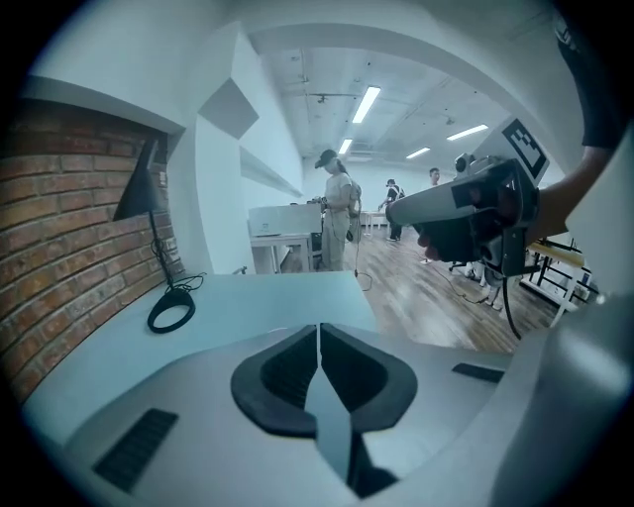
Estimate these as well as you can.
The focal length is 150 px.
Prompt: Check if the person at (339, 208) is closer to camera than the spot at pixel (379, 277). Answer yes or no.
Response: yes

